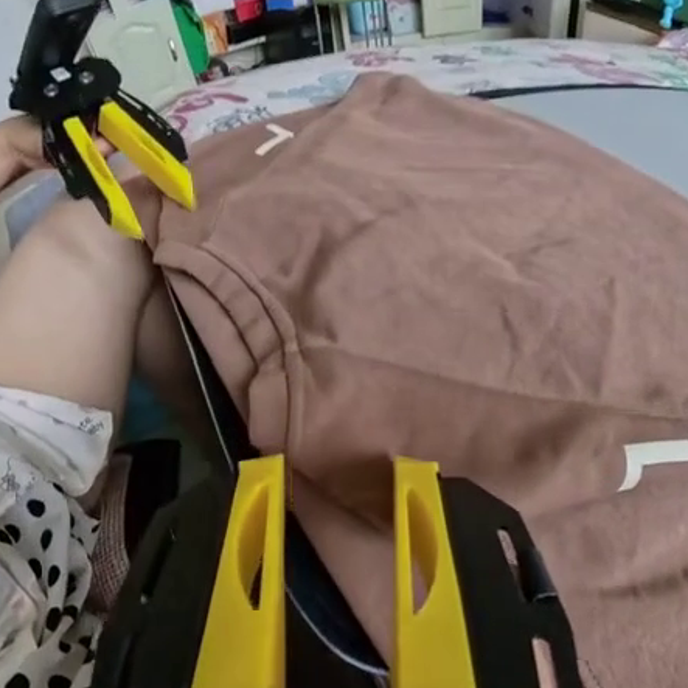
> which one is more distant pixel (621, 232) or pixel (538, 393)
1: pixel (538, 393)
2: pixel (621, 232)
2: pixel (621, 232)
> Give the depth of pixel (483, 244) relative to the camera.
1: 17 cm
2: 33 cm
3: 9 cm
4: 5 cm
2: 33 cm
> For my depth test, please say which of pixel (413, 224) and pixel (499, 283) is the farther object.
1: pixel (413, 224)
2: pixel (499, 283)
1: pixel (413, 224)
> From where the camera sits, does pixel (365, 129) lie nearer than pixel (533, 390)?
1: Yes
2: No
2: No
